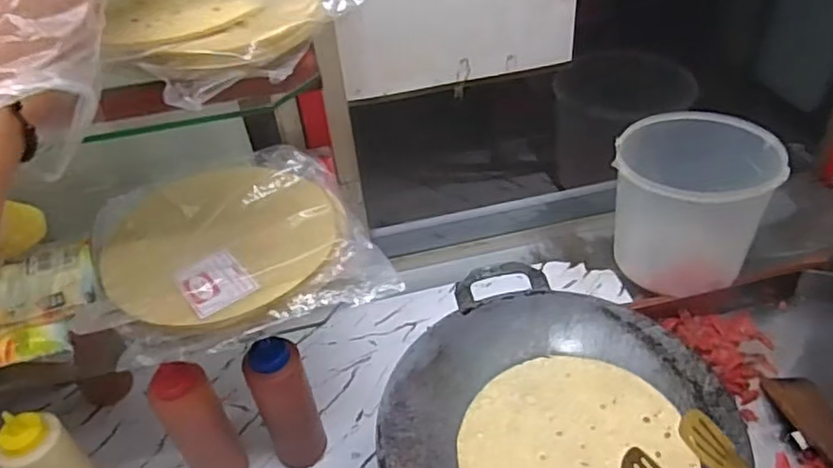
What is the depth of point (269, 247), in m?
0.606
